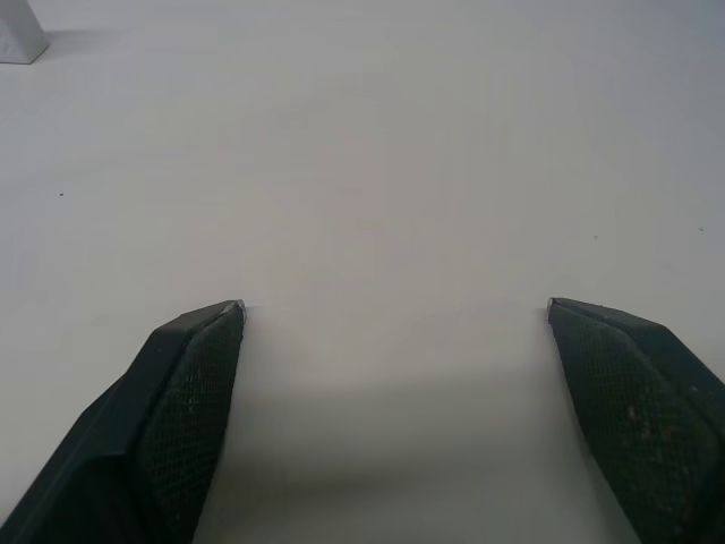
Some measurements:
Measured from the camera, the surface at (x=515, y=365) is 98 millimeters away.
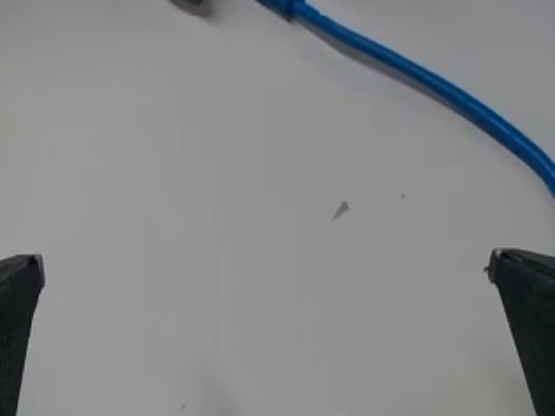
Measured from the camera, the surface at (x=362, y=100) is 228 millimeters away.
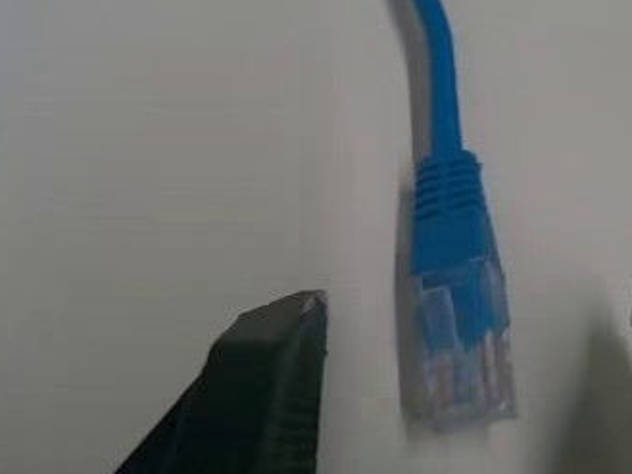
Measured from the camera, the surface at (x=481, y=213) is 104 millimeters away.
